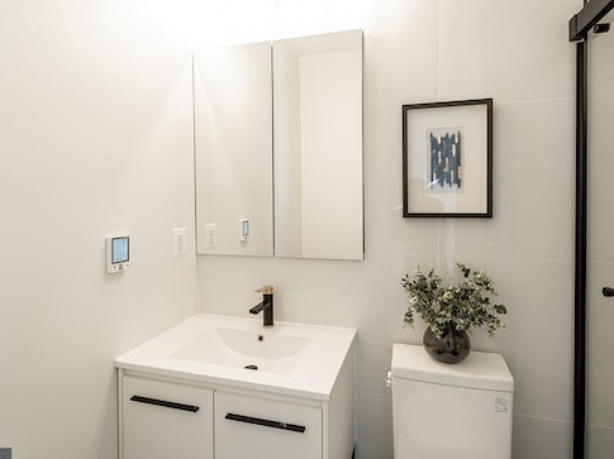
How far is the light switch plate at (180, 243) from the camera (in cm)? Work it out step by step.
Edges: (179, 227), (180, 256)
Physical size: about 12.9 cm
Size in pixels = sqrt((180 - 179)^2 + (256 - 227)^2) = 29 px
Focal length: about 340 px
Distance from the camera = focal length * physical size / size in pixels = 340 * 12.9 / 29 = 151.2 cm
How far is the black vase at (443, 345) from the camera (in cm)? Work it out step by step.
Edges: (422, 344), (470, 344)
Physical size: about 16.4 cm
Size in pixels = 470 - 422 = 48 px
Distance from the camera = focal length * physical size / size in pixels = 340 * 16.4 / 48 = 116.2 cm
